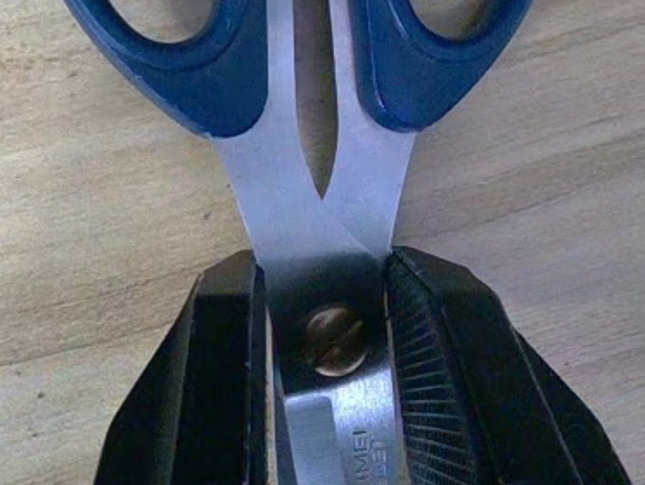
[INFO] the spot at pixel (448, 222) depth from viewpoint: 11.5 centimetres
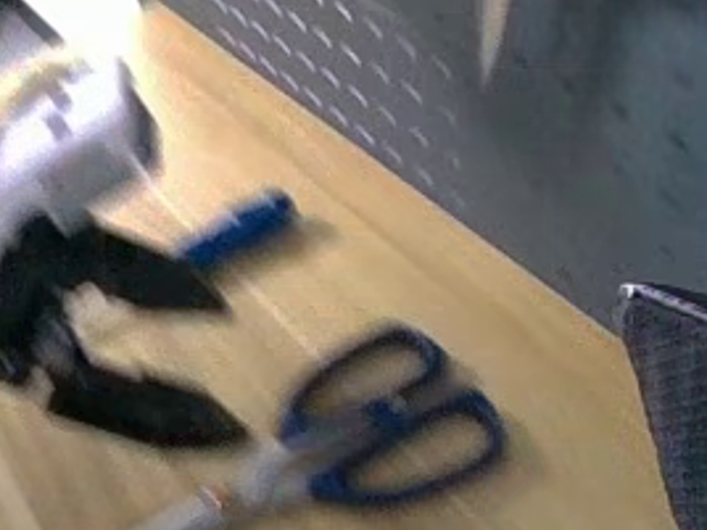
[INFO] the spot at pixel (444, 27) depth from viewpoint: 42.1 centimetres
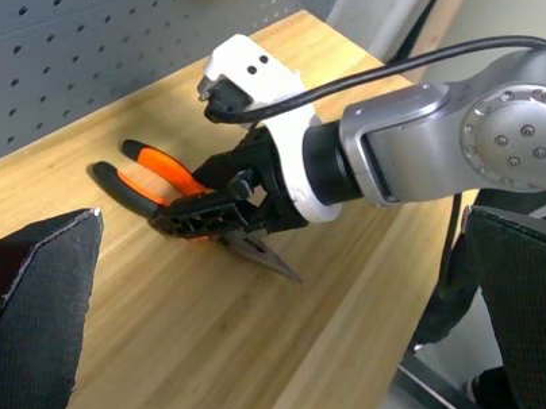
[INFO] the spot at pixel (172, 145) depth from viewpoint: 42.1 centimetres
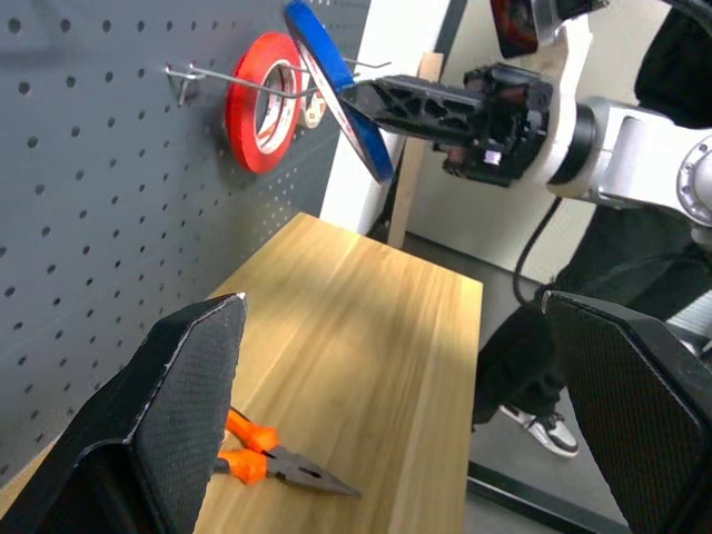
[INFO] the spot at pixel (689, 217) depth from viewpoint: 25.5 centimetres
